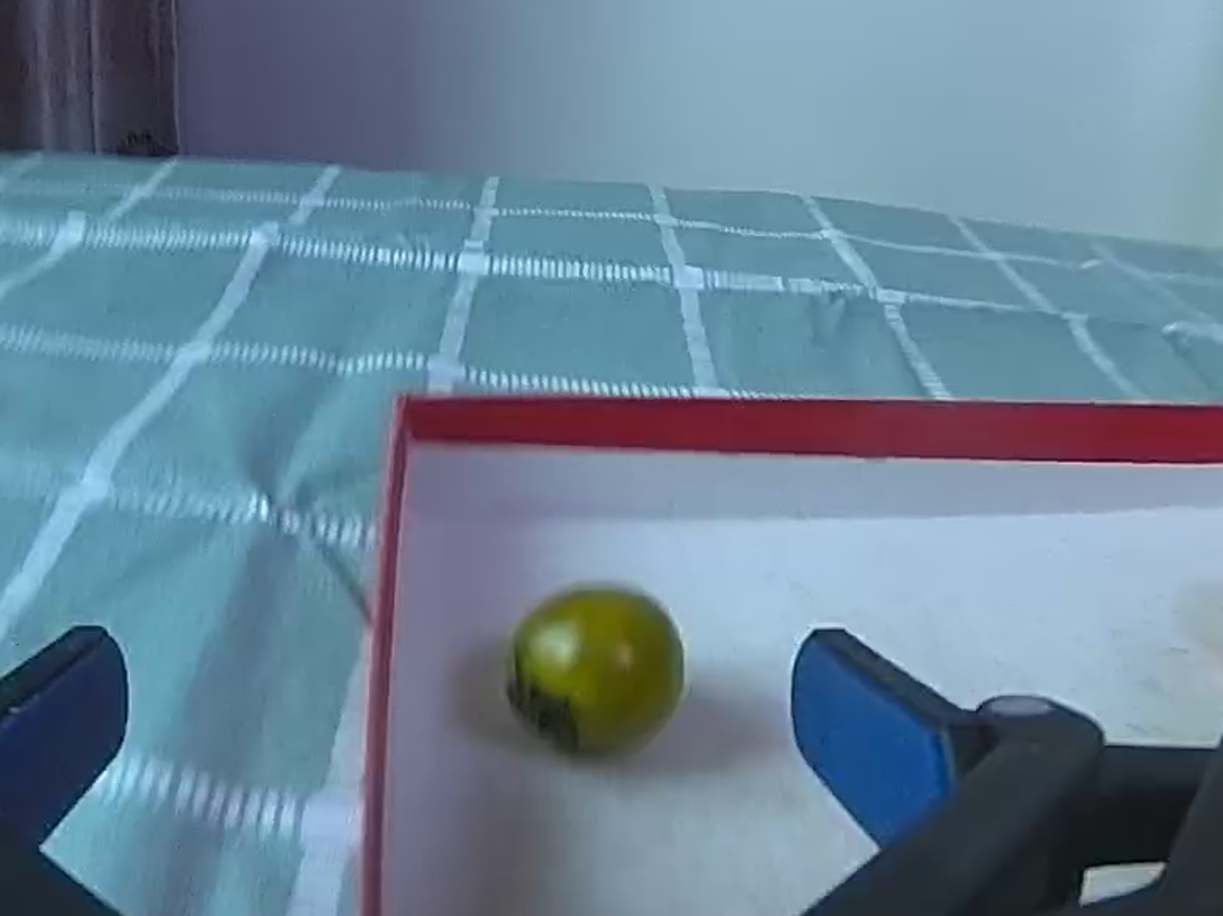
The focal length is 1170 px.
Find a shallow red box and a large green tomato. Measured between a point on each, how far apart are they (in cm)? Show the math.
Shallow red box: at (824, 427), depth: about 30.5 cm
Large green tomato: at (598, 669), depth: about 21.0 cm
Gap across the image: about 8.3 cm
Depth gap = 30.5 - 21.0 = 9.5 cm
Distance = sqrt(gap across the image^2 + depth gap^2) = sqrt(8.3^2 + 9.5^2) = 12.6 cm
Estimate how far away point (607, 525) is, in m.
0.301
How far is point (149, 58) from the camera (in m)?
1.289
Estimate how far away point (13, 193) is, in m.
0.577
